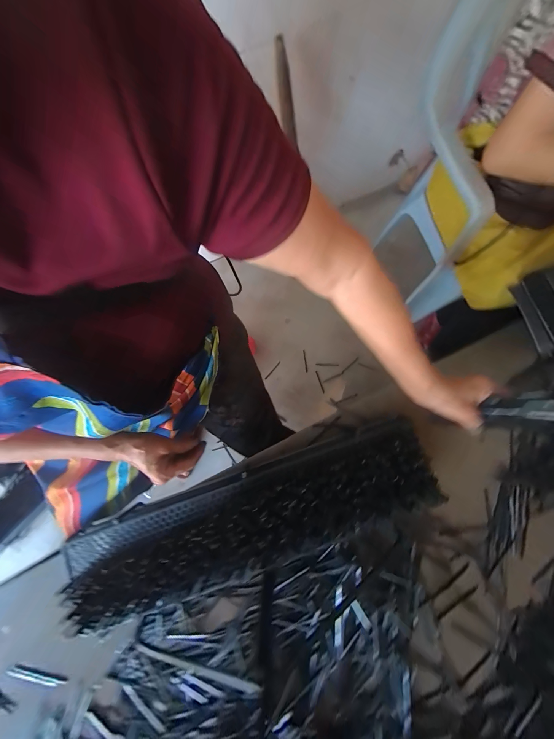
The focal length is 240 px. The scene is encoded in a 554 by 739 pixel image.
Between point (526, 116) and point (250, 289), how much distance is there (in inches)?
35.67

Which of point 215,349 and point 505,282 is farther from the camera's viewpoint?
point 505,282

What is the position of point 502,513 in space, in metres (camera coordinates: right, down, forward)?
(0.428, 0.274, 0.464)

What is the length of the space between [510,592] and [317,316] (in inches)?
37.83

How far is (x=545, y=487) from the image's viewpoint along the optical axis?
1.515 ft

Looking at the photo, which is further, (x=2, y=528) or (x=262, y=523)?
(x=2, y=528)

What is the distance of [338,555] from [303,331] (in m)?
0.85

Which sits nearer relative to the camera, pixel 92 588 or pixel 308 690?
pixel 92 588

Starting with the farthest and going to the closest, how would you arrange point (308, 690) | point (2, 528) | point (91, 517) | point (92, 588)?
1. point (2, 528)
2. point (91, 517)
3. point (308, 690)
4. point (92, 588)

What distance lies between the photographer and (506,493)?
18.47 inches

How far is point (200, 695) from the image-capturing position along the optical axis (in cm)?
43.1

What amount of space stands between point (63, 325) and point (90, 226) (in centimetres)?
9.0

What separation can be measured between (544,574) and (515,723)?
242 mm

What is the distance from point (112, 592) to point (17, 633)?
1.129 ft

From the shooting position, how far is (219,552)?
35.6 cm

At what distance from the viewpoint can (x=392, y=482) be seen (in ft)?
1.24

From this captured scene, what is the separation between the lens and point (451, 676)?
0.43m

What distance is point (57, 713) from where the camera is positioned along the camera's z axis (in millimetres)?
427

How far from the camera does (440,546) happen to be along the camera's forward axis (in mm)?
463

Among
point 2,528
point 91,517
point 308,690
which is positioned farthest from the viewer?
point 2,528

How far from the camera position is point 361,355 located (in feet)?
3.49

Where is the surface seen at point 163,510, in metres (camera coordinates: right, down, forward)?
(-0.186, 0.230, 0.399)

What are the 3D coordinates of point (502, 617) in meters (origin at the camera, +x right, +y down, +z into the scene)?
(0.408, 0.448, 0.441)
